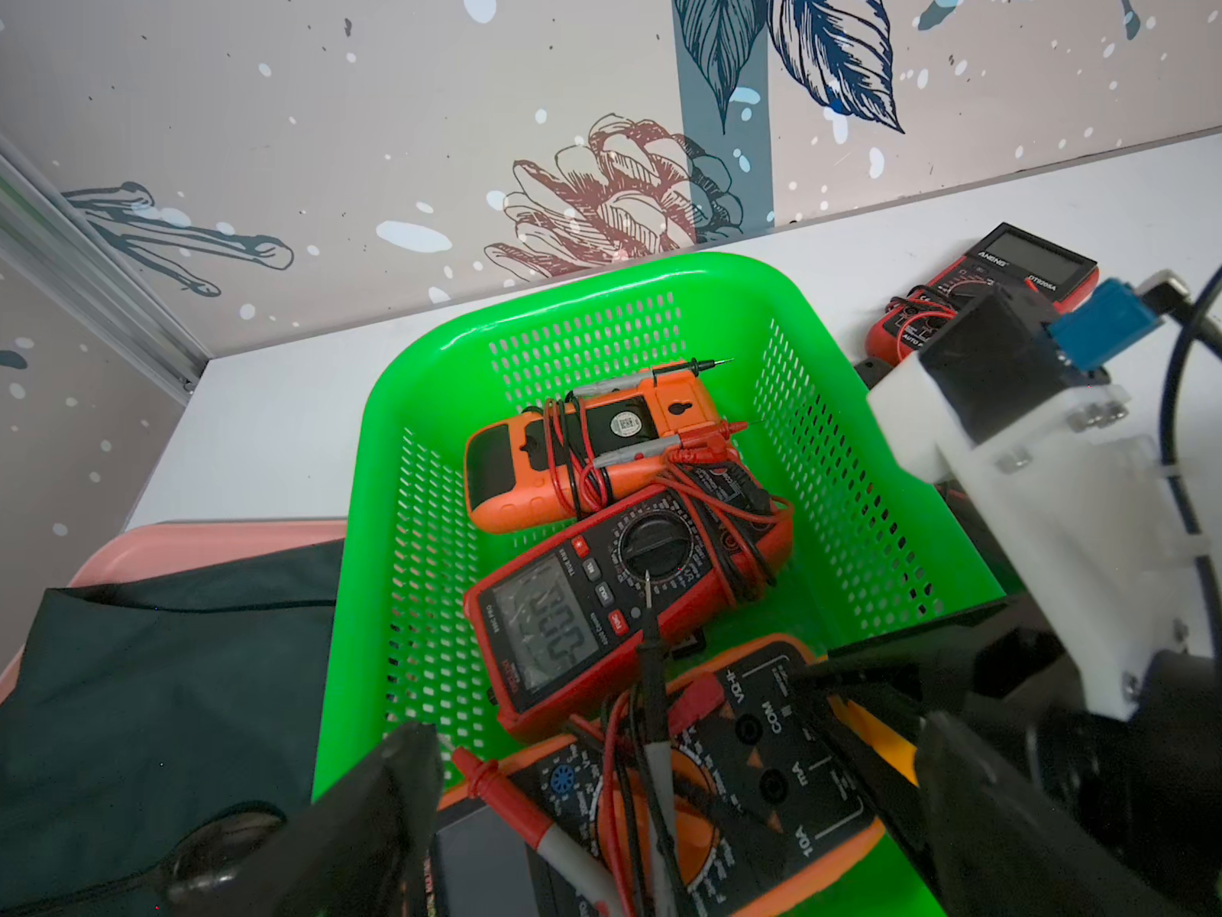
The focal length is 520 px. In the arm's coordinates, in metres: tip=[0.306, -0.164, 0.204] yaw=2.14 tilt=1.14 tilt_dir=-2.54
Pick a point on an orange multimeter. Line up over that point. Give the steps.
Orange multimeter: at (527, 469)
Spot straight below the gripper: (706, 806)
Error right in the picture ~ -0.105 m
Error up in the picture ~ 0.168 m
Picture right, in the arm's axes = (cos(yaw), sin(yaw)) = (cos(2.14), sin(2.14)) = (-0.539, 0.842)
Picture up, in the arm's axes = (-sin(yaw), cos(yaw)) = (-0.842, -0.539)
Move = error right * picture right + error up * picture up = -0.105 * (-0.539, 0.842) + 0.168 * (-0.842, -0.539) = (-0.085, -0.179) m
Goal = tip + move = (0.306, -0.164) + (-0.085, -0.179) = (0.221, -0.343) m
Distance to move = sqrt((-0.085)**2 + (-0.179)**2) = 0.198 m
Already lined up (within 0.02 m)? 0.198 >= 0.02, so no
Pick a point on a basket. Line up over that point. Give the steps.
Basket: at (883, 568)
Spot straight below the gripper: (706, 806)
Error right in the picture ~ 0.088 m
Error up in the picture ~ 0.093 m
Picture right, in the arm's axes = (cos(yaw), sin(yaw)) = (cos(2.14), sin(2.14)) = (-0.539, 0.842)
Picture up, in the arm's axes = (-sin(yaw), cos(yaw)) = (-0.842, -0.539)
Move = error right * picture right + error up * picture up = 0.088 * (-0.539, 0.842) + 0.093 * (-0.842, -0.539) = (-0.126, 0.024) m
Goal = tip + move = (0.306, -0.164) + (-0.126, 0.024) = (0.180, -0.140) m
Distance to move = sqrt((-0.126)**2 + 0.024**2) = 0.128 m
Already lined up (within 0.02 m)? 0.128 >= 0.02, so no
